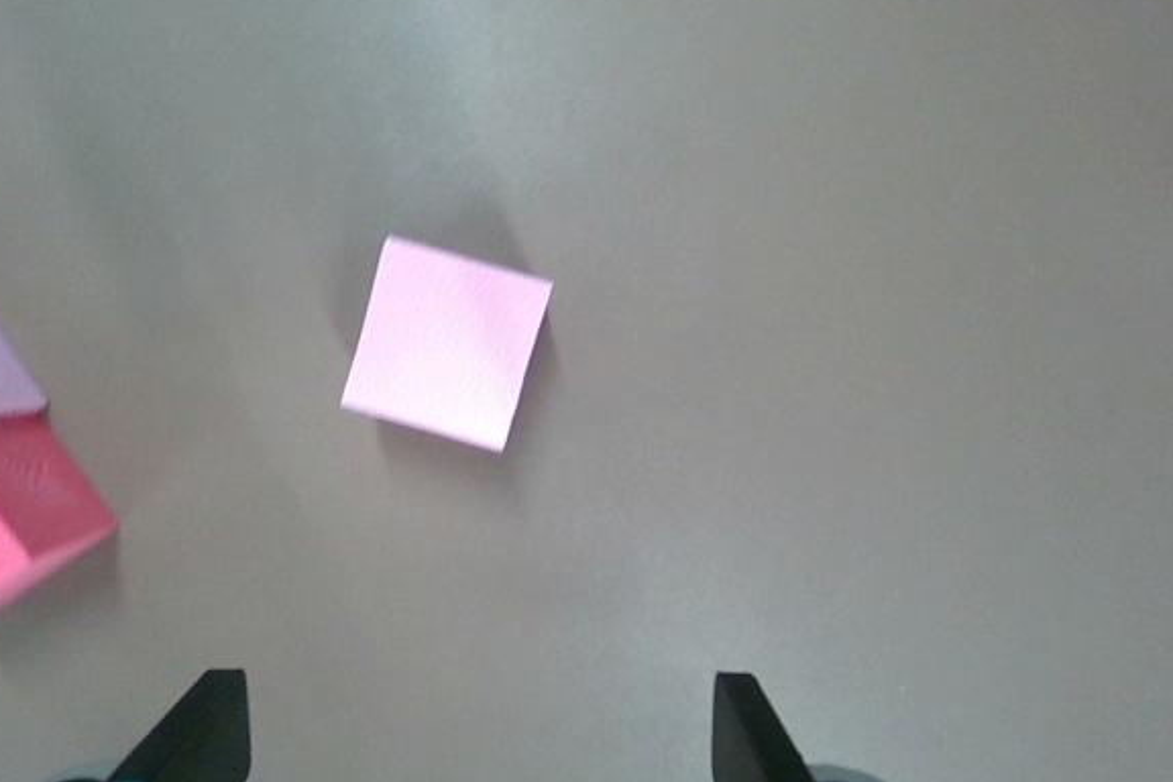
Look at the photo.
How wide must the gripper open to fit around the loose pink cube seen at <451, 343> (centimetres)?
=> ~6.0 centimetres
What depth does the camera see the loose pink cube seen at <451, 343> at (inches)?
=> ~10.8 inches
